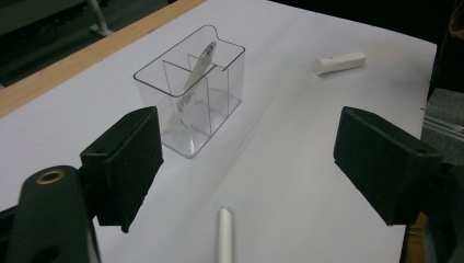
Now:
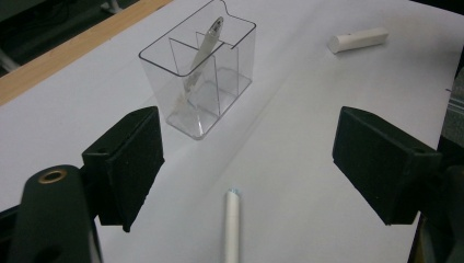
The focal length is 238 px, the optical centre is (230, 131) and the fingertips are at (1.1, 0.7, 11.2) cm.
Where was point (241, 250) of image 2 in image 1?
out of view
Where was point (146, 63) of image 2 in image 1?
[140, 83]
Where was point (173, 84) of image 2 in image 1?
[166, 104]
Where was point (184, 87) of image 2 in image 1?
[177, 107]
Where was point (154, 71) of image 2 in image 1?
[148, 92]
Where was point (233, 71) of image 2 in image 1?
[224, 92]
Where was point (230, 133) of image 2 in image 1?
[221, 151]
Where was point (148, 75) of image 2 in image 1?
[141, 95]
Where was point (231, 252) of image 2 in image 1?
out of view
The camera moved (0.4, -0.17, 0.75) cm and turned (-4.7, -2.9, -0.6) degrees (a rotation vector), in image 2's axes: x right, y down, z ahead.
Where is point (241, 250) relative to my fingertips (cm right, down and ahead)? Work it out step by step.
Same point in image 1: out of view, so can't triangulate
Depth by eye ≈ 21.3 cm
Right of the camera = (x - centre x) * depth / focal length = (241 - 230) * 21.3 / 238 = 1.0 cm
Down from the camera = (y - centre y) * depth / focal length = (250 - 131) * 21.3 / 238 = 10.7 cm
From the fingertips = (right, down, depth) - fingertips = (1.0, 10.7, 21.3) - (1.1, 0.7, 11.2) = (-0.1, 10.0, 10.1) cm
Is that point where the fingertips would close? no
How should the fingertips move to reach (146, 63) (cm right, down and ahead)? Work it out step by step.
Same point in image 1: (140, 83)
Lens distortion: small
With the camera's turn undone = (140, 83) rotated by (4.7, 2.9, 0.6) degrees = (152, 62)
Disparity in x = 152 - 146 = 6 px, too small to triangulate
Depth by eye ≈ 21.9 cm
Right of the camera = (x - centre x) * depth / focal length = (146 - 230) * 21.9 / 238 = -7.7 cm
Down from the camera = (y - centre y) * depth / focal length = (63 - 131) * 21.9 / 238 = -6.3 cm
From the fingertips = (right, down, depth) - fingertips = (-7.7, -6.3, 21.9) - (1.1, 0.7, 11.2) = (-8.8, -7.0, 10.7) cm
Is that point where the fingertips would close? no
